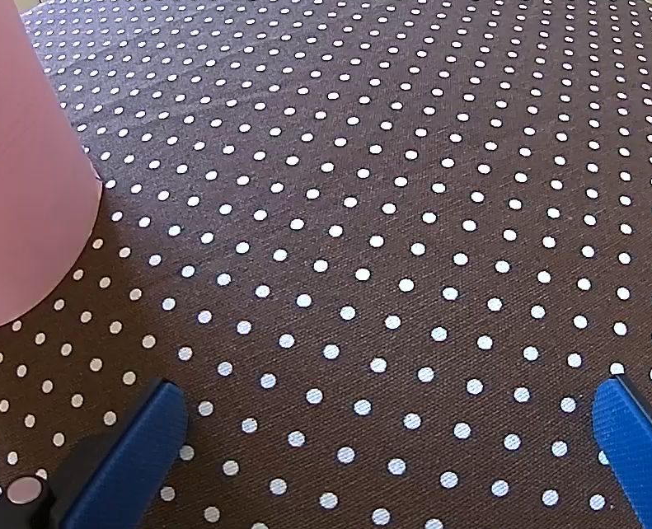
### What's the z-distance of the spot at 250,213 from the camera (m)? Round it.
0.16 meters

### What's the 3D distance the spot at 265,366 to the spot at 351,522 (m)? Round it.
0.05 meters

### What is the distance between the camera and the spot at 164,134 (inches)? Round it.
7 inches

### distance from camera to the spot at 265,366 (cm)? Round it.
13 centimeters

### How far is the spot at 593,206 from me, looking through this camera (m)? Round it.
0.15 meters

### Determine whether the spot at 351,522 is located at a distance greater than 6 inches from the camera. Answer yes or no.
no

